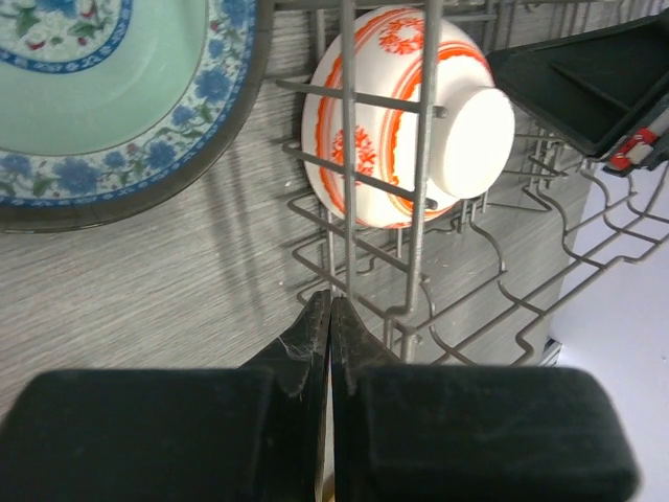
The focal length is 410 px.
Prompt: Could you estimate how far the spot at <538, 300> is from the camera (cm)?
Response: Roughly 53.1 centimetres.

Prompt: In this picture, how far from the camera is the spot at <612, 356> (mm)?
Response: 627 millimetres.

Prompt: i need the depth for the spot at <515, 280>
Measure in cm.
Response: Somewhere near 45.6 centimetres.

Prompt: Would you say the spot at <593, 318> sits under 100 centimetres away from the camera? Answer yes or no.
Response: yes

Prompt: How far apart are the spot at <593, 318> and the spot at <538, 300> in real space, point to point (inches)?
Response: Somewhere around 6.5 inches.

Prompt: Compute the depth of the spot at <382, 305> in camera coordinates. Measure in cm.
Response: Looks like 30.7 centimetres.

